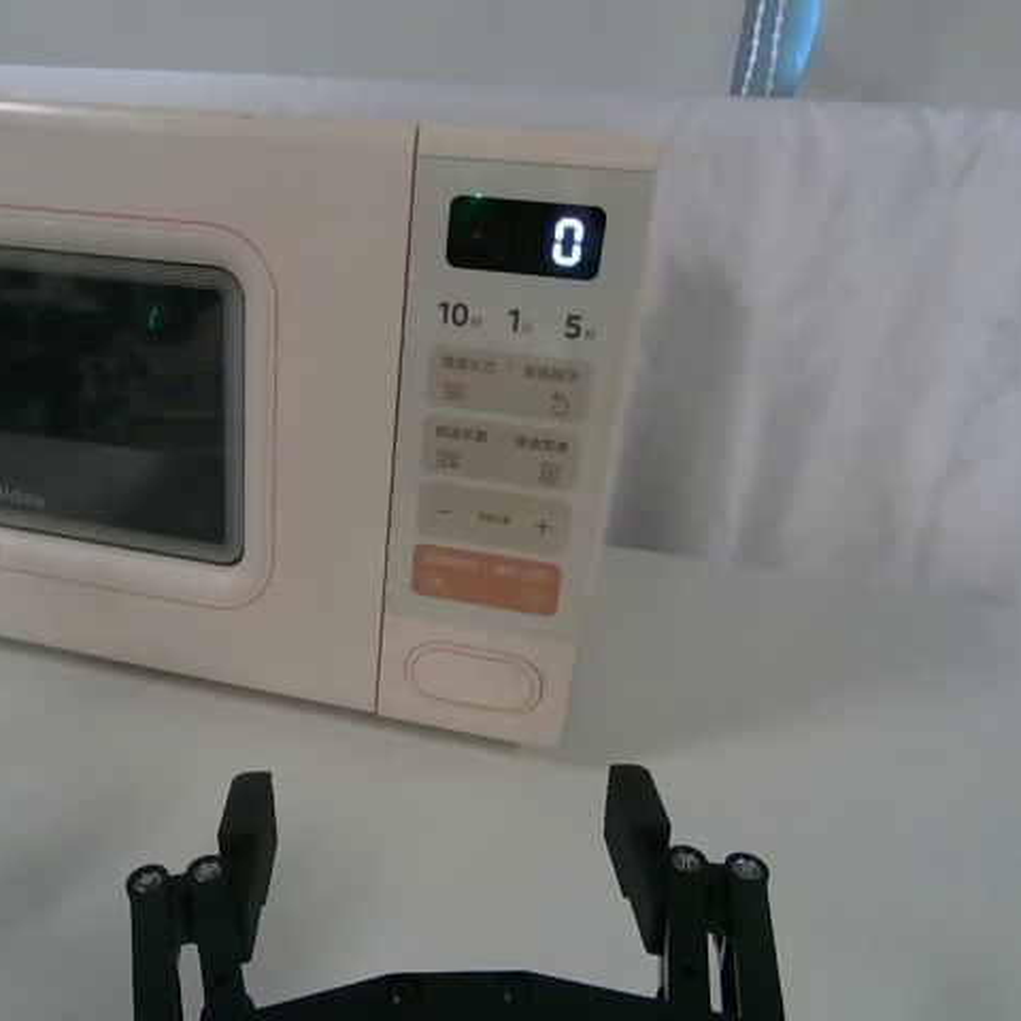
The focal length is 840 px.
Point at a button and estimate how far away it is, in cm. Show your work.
Position in the image: (460, 675)
Endpoints: (408, 667), (540, 689)
Size in pixels = sqrt((540 - 408)^2 + (689 - 667)^2) = 134 px
Actual size: about 5.6 cm
Distance = focal length * actual size / size in pixels = 840 * 5.6 / 134 = 35.1 cm
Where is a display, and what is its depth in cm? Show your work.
Position in the image: (498, 235)
Endpoints: (450, 228), (600, 245)
Size in pixels = sqrt((600 - 450)^2 + (245 - 228)^2) = 151 px
Actual size: about 5.2 cm
Distance = focal length * actual size / size in pixels = 840 * 5.2 / 151 = 28.9 cm
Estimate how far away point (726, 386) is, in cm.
60.2
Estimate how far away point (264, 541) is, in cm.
35.4
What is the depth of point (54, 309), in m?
0.339
